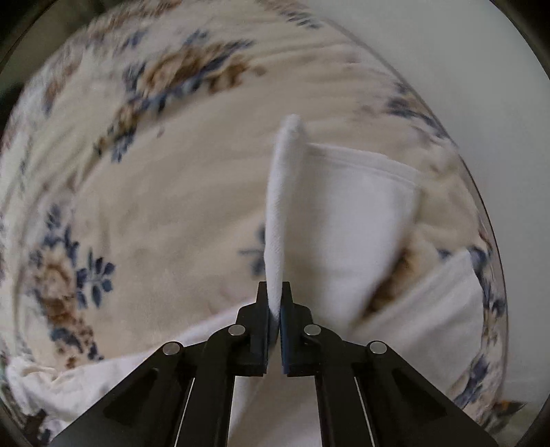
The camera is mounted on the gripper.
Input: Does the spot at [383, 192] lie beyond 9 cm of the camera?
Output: yes
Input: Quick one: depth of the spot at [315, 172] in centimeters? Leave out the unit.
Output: 13.9
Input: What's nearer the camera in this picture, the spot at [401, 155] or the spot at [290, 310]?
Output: spot at [290, 310]
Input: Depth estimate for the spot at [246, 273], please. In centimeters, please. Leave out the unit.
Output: 15.5
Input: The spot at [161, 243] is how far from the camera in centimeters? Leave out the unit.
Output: 15.7
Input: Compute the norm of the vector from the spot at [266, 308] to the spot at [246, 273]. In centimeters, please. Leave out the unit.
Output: 7.2
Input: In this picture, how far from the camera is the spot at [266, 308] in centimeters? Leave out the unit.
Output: 8.5
